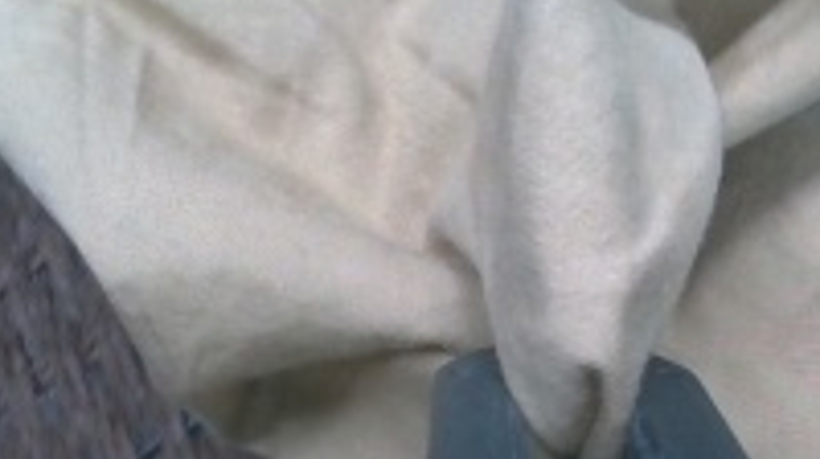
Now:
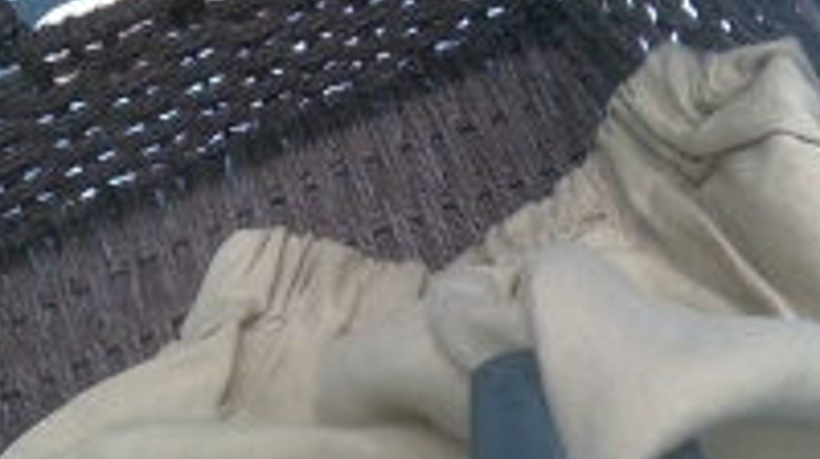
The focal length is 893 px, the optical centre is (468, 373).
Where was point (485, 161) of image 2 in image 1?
out of view
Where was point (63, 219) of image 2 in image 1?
out of view
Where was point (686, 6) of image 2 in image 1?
out of view
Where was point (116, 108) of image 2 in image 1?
out of view
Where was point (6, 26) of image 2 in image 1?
out of view
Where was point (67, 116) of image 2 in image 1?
out of view
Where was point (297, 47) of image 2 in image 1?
out of view
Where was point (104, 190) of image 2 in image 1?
out of view
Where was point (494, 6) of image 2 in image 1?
out of view
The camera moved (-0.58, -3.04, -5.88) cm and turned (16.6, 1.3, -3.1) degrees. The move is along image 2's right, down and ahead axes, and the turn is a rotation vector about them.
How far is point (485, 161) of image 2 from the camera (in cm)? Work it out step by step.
Match in image 1: out of view, so can't triangulate
Depth ≈ 30.0 cm
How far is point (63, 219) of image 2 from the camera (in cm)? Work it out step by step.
Match in image 1: out of view, so can't triangulate
Depth ≈ 30.8 cm
